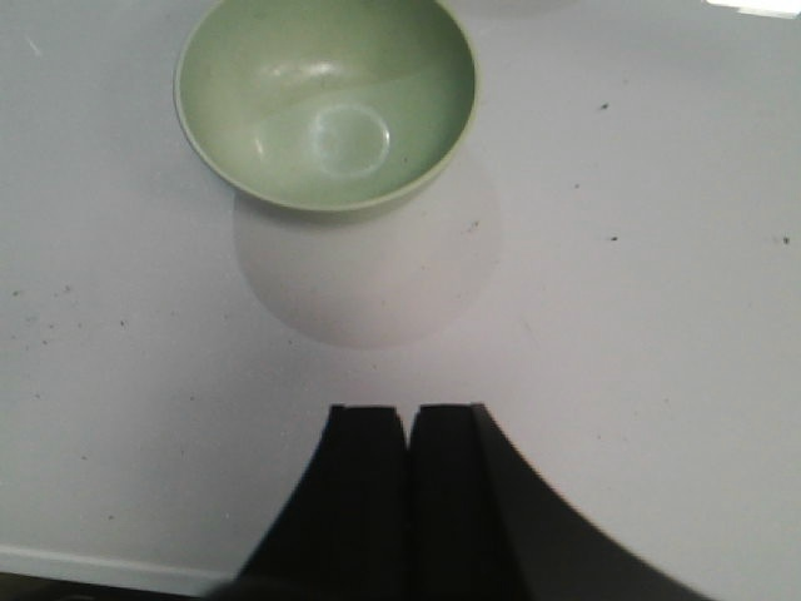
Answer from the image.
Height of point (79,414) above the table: 0 cm
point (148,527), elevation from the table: 0 cm
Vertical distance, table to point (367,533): 20 cm
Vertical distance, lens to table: 28 cm
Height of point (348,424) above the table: 18 cm
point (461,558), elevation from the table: 20 cm
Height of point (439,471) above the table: 19 cm
